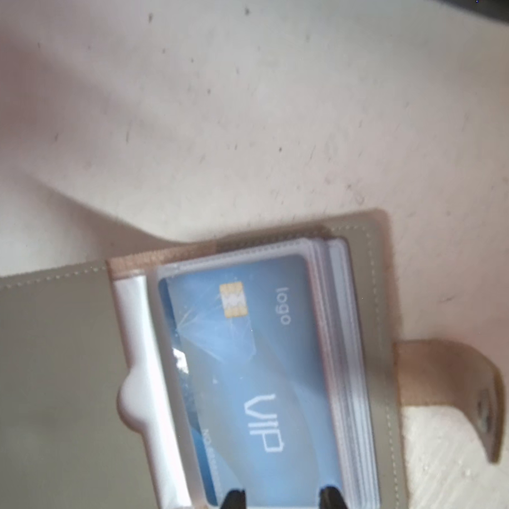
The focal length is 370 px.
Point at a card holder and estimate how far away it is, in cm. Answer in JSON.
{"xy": [34, 351], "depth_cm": 12.9}
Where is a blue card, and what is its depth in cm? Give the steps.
Position in the image: (242, 309)
Edges: (231, 266), (276, 507)
Size in pixels = √((276 − 231)² + (507 − 266)²) = 245 px
True size ≈ 9.0 cm
Depth = focal length × true size ÷ size in pixels = 370 × 9.0 ÷ 245 = 13.6 cm
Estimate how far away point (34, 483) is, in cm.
13.0
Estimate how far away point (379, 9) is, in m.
0.108
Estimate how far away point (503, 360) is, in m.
0.120
